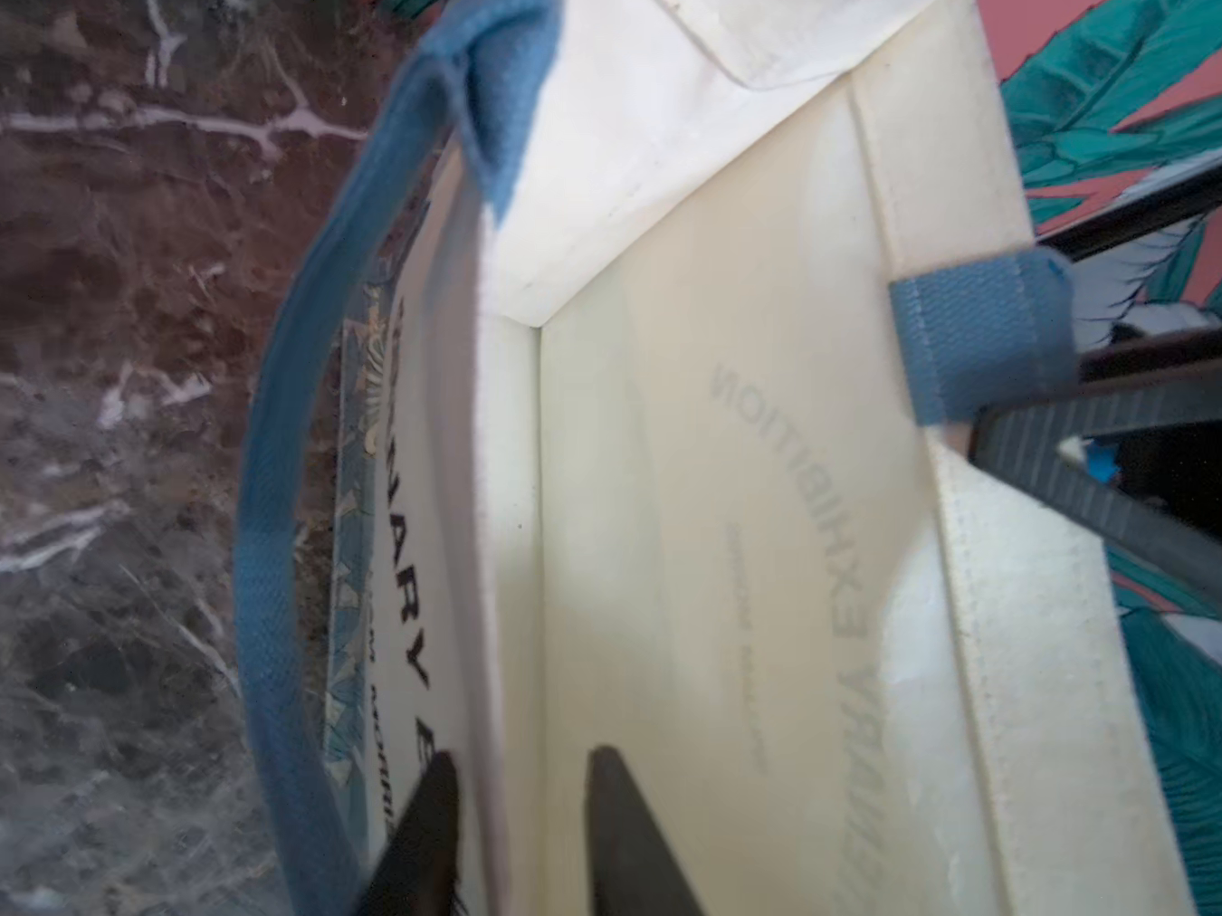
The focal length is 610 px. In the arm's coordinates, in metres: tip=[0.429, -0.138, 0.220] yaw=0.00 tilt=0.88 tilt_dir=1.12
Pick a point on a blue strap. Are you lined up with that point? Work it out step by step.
Blue strap: at (984, 318)
Going straight down, the gripper lands at: (301, 686)
Gap right in the picture ≈ 0.112 m
Gap up in the picture ≈ 0.088 m
Picture right, in the arm's axes = (cos(yaw), sin(yaw)) = (cos(0.00), sin(0.00)) = (1.000, 0.000)
Picture up, in the arm's axes = (-sin(yaw), cos(yaw)) = (0.000, 1.000)
Move = gap right · picture right + gap up · picture up = 0.112 · (1.000, 0.000) + 0.088 · (0.000, 1.000) = (0.112, 0.088) m
New position = tip + move = (0.429, -0.138) + (0.112, 0.088) = (0.541, -0.050) m
Length of the move = √(0.112² + 0.088²) = 0.142 m
Lined up (within 0.02 m)? 0.142 ≥ 0.02, so no
